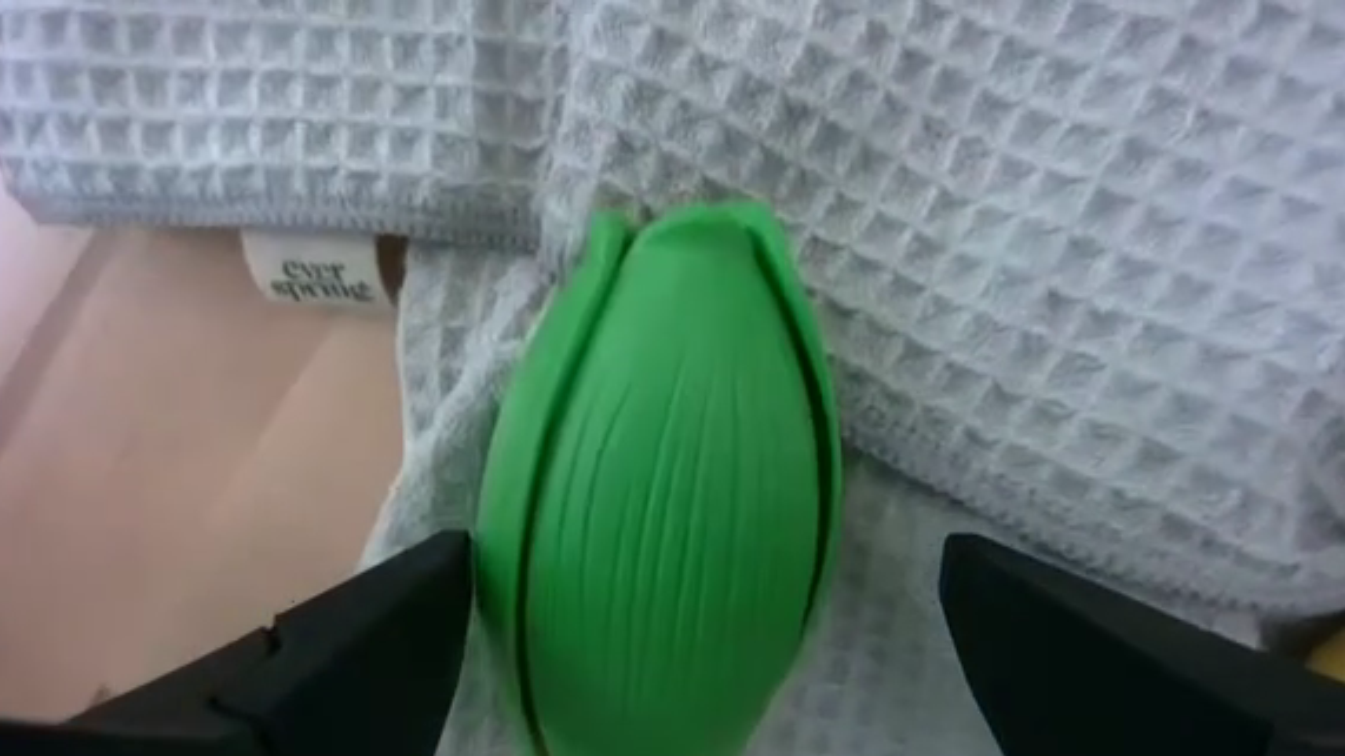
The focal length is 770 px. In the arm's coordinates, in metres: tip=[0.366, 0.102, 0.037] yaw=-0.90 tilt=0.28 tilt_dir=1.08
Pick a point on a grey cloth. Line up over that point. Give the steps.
Grey cloth: at (1058, 262)
Where the gripper would land: (711, 563)
Error right in the picture ≈ 0.048 m
Error up in the picture ≈ 0.043 m
Picture right, in the arm's axes = (cos(yaw), sin(yaw)) = (cos(-0.90), sin(-0.90)) = (0.622, -0.783)
Picture up, in the arm's axes = (-sin(yaw), cos(yaw)) = (0.783, 0.622)
Move = error right × picture right + error up × picture up = 0.048 × (0.622, -0.783) + 0.043 × (0.783, 0.622) = (0.064, -0.011) m
Target = tip + move = (0.366, 0.102) + (0.064, -0.011) = (0.430, 0.091) m
Length of the move = √(0.064² + (-0.011)²) = 0.065 m
Lined up already (within 0.02 m)? 0.065 ≥ 0.02, so no
